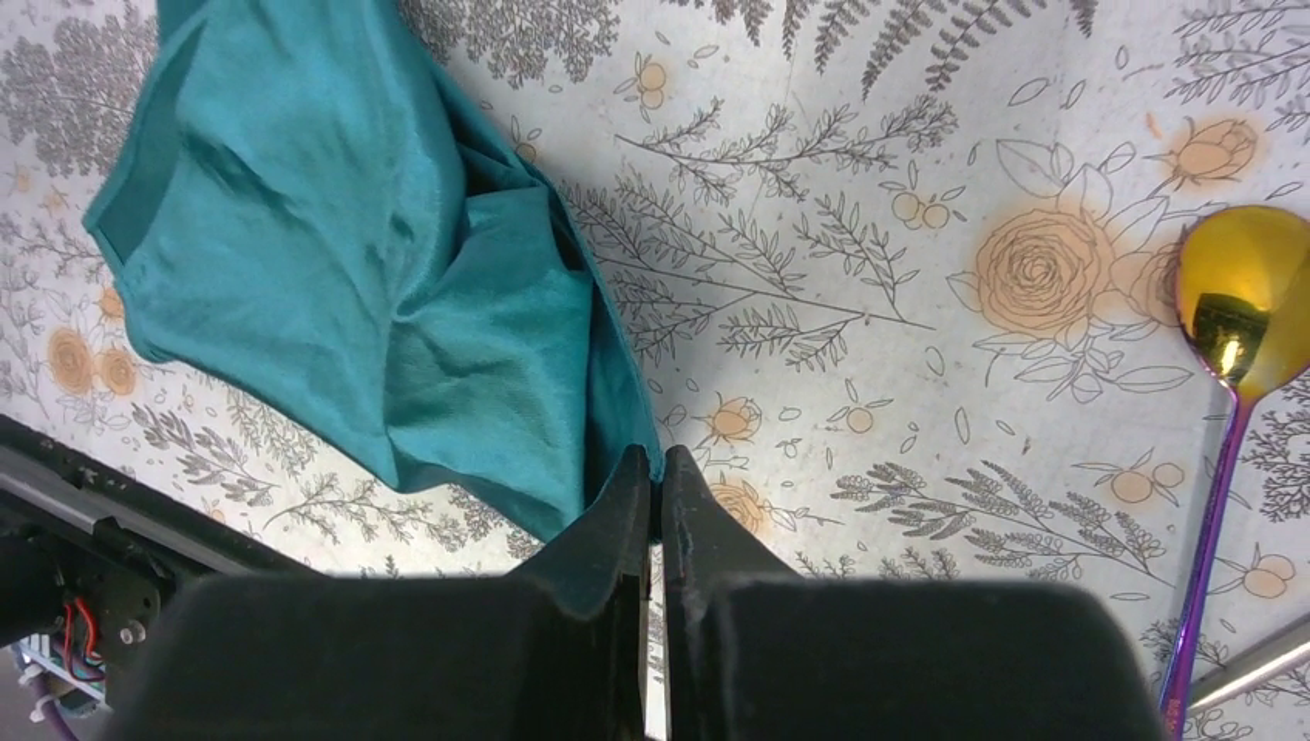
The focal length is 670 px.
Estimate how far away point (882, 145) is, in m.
0.228
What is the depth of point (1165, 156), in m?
0.202
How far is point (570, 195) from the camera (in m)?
0.269
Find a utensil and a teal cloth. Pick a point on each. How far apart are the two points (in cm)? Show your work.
Utensil: pixel (1244, 258), depth ≈ 19.4 cm
Teal cloth: pixel (343, 247), depth ≈ 29.0 cm
Offset across the image ≈ 31.1 cm
Depth offset = 29.0 - 19.4 = 9.6 cm
Straight-line distance = sqrt(offset across the image^2 + depth offset^2) = sqrt(31.1^2 + 9.6^2) = 32.5 cm
